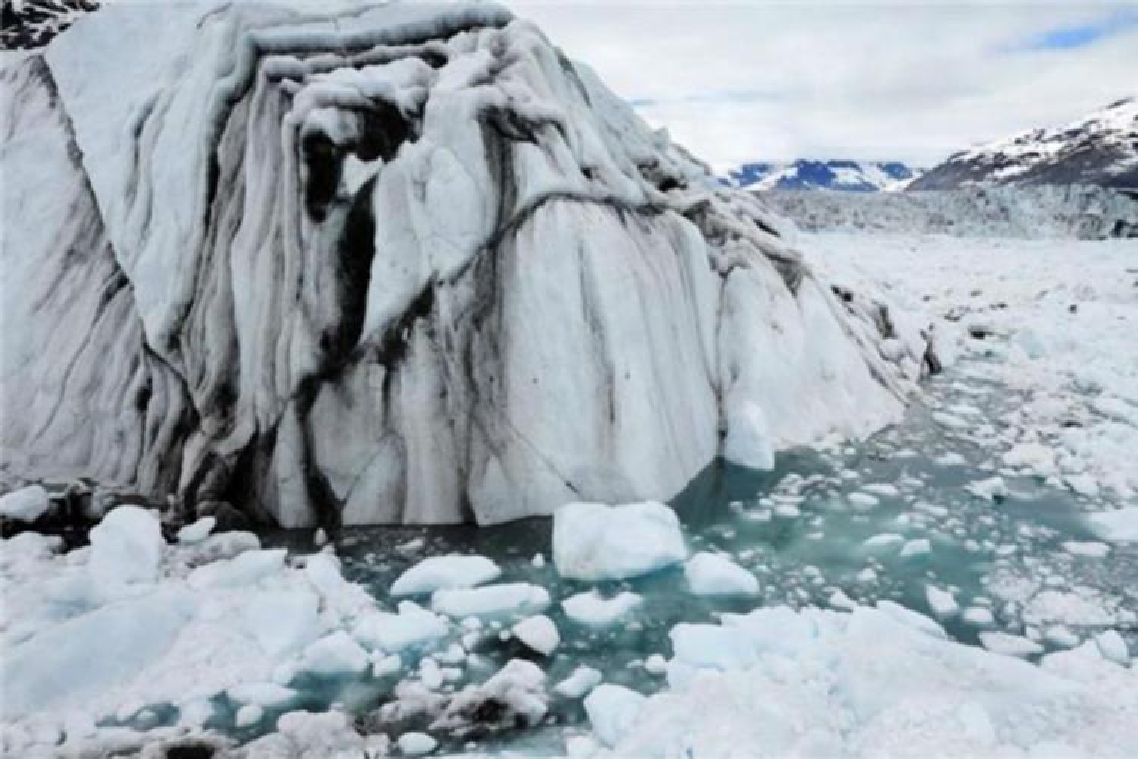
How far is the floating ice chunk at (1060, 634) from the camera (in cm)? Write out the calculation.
Edges: (1044, 636), (1079, 636)
Physical span ≈ 15.7 cm
Span in pixels = 1079 - 1044 = 35 px
Focal length ≈ 890 px
Distance from the camera = focal length * physical span / span in pixels = 890 * 15.7 / 35 = 399.2 cm
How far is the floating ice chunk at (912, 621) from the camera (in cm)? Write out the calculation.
Edges: (874, 604), (949, 636)
Physical span ≈ 37.5 cm
Span in pixels = sqrt((949 - 874)^2 + (636 - 604)^2) = 82 px
Distance from the camera = focal length * physical span / span in pixels = 890 * 37.5 / 82 = 407.0 cm
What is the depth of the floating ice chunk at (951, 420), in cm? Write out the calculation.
Edges: (931, 415), (970, 425)
Physical span ≈ 34.5 cm
Span in pixels = sqrt((970 - 931)^2 + (425 - 415)^2) = 40 px
Distance from the camera = focal length * physical span / span in pixels = 890 * 34.5 / 40 = 767.6 cm
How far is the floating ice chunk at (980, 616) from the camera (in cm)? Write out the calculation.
Edges: (961, 614), (994, 619)
Physical span ≈ 16.3 cm
Span in pixels = sqrt((994 - 961)^2 + (619 - 614)^2) = 33 px
Distance from the camera = focal length * physical span / span in pixels = 890 * 16.3 / 33 = 439.6 cm
